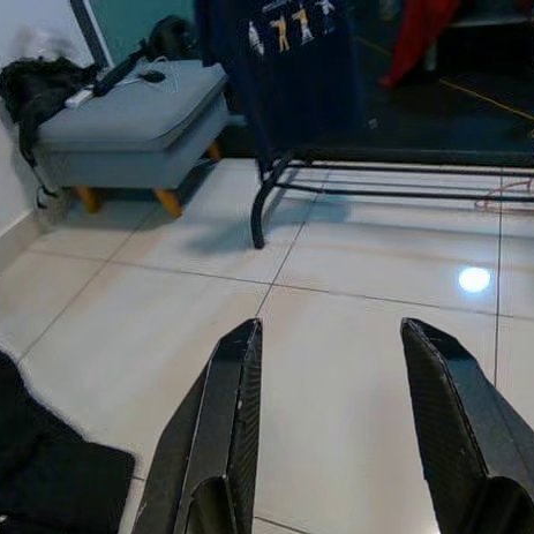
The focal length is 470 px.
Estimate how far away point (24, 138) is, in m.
1.294
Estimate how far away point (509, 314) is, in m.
1.014
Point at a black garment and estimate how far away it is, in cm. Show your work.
Position in the image: (285, 51)
Edge pixels: (232, 84), (356, 64)
Apparent size = √((356 - 232)² + (84 - 64)²) = 126 px
Actual size ≈ 28.9 cm
Distance from the camera = focal length · actual size / apparent size = 470 · 28.9 / 126 = 107.8 cm
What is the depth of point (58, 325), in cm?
119.0
